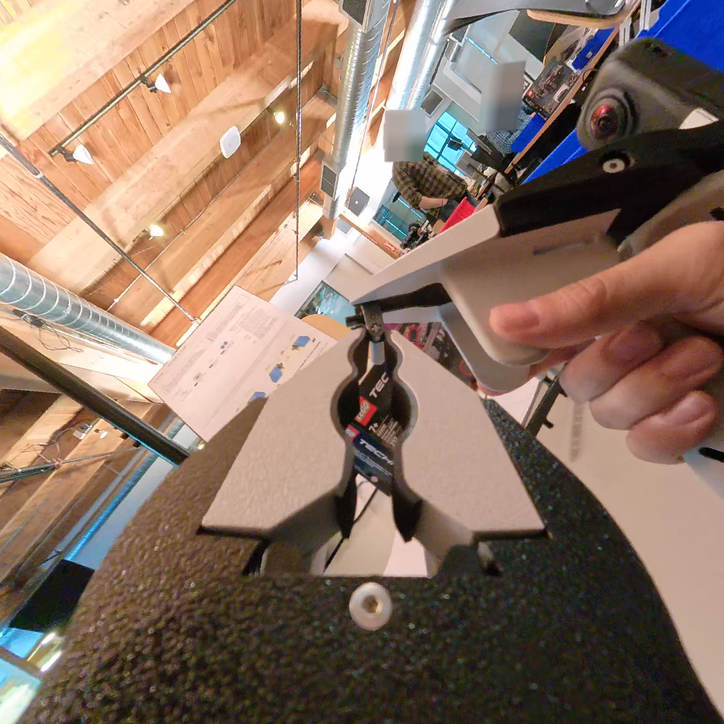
Query: For this image, is the camera closer to the Lego box at pixel (374, 421) or not, when compared with the point at (297, 475)?
Result: No.
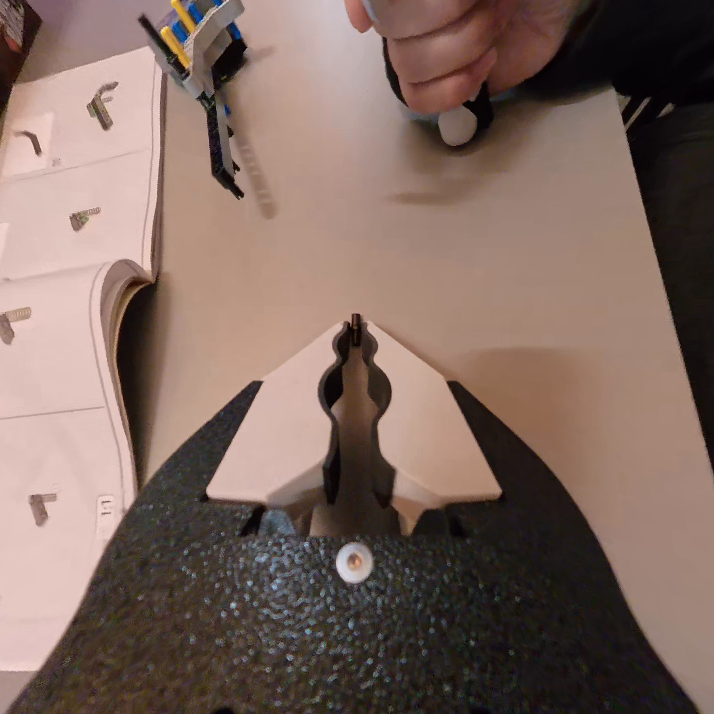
Query: For this image, is the camera closer to the point at (616, 235) or not, when compared with the point at (482, 16)?
Result: No.
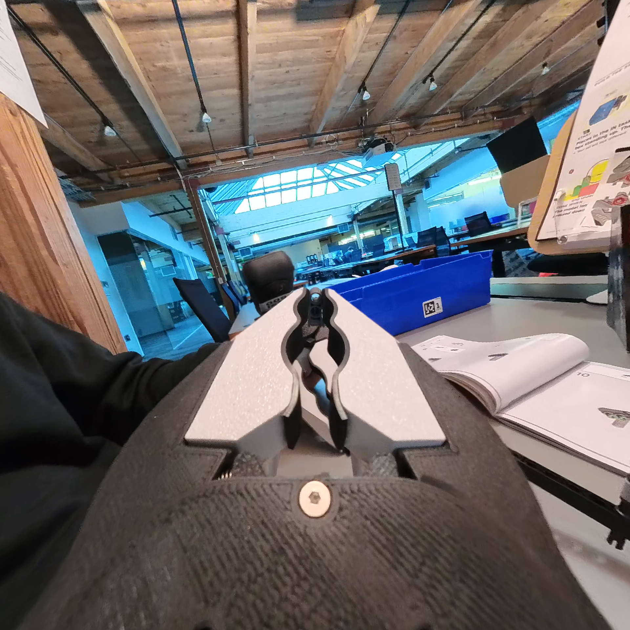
Query: For this image, is the camera closer to the point at (49, 30) or not, when compared with the black connector at pixel (314, 308)?
Result: No.
